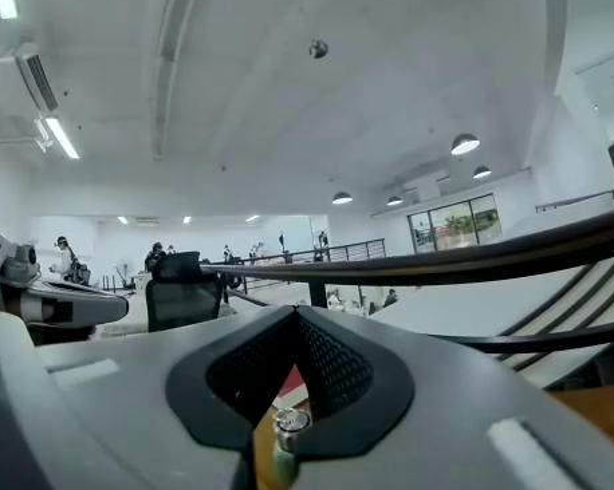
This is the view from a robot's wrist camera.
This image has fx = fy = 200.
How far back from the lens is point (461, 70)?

about 1960 mm

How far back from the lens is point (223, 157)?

about 3891 mm

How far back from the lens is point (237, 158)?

about 4007 mm

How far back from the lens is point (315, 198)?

about 5149 mm

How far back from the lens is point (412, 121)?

about 3195 mm

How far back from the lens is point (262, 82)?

about 2227 mm

